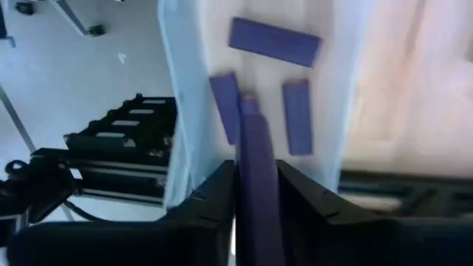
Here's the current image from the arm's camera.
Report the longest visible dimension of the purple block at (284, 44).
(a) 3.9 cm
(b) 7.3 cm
b
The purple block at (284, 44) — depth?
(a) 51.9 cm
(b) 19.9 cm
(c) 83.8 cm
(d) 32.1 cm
b
